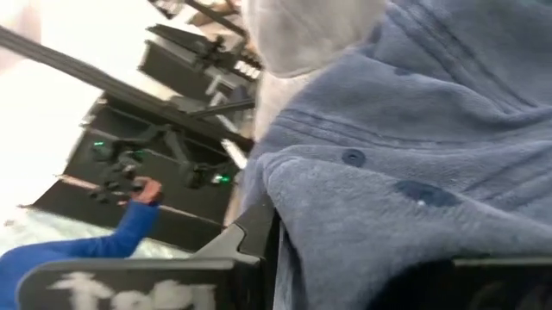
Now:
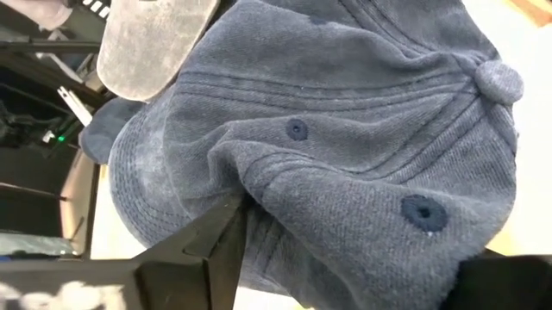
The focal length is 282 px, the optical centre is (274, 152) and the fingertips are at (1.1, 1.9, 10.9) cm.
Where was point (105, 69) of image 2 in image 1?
[258, 119]
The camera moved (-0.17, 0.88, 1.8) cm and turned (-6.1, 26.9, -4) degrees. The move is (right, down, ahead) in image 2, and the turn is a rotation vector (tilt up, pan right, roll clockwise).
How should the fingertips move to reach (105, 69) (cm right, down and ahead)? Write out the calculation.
Match in image 1: (258, 119)
Lens distortion: small, but there's too little parallax to triangulate reliably
Depth ≈ 22.6 cm
Right of the camera ≈ -13.7 cm
Down from the camera ≈ -6.8 cm
From the fingertips = (right, down, depth) - fingertips = (-13.7, -6.8, 22.6) - (1.1, 1.9, 10.9) = (-14.8, -8.7, 11.7) cm
Would closing now pinch that exact spot? no
